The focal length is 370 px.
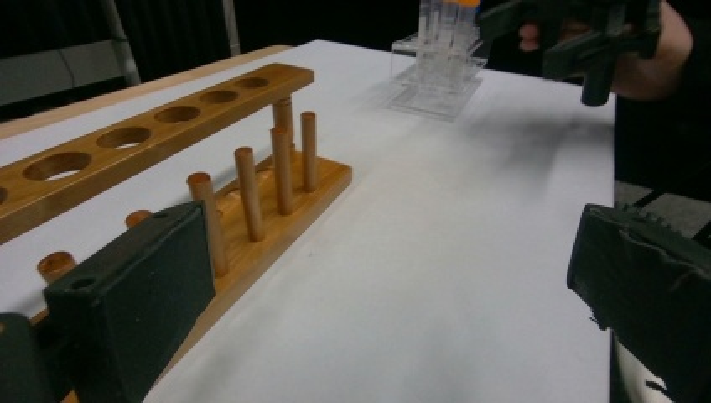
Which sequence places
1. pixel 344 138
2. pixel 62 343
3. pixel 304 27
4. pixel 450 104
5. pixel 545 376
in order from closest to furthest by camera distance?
pixel 62 343 → pixel 545 376 → pixel 344 138 → pixel 450 104 → pixel 304 27

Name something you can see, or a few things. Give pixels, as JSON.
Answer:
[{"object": "wooden rack", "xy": [202, 192]}]

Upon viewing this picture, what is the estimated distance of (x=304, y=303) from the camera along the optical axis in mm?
199

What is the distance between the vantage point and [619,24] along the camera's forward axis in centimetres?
25.7

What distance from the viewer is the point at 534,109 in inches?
17.23

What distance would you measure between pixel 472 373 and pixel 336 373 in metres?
0.063

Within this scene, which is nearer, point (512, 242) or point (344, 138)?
point (512, 242)

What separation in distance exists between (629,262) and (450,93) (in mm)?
384

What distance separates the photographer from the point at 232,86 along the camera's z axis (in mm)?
222

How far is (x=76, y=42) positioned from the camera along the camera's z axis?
179.7 centimetres

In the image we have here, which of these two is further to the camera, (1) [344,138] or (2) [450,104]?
(2) [450,104]

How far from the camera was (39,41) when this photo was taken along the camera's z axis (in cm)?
166.5

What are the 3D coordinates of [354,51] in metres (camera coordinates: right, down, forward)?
(-0.001, -0.263, 0.633)

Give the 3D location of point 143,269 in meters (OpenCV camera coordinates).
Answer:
(-0.037, 0.012, 0.063)

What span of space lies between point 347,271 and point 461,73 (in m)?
0.292

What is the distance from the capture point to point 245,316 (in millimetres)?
190

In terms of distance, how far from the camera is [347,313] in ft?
0.638

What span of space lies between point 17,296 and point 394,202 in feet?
0.762
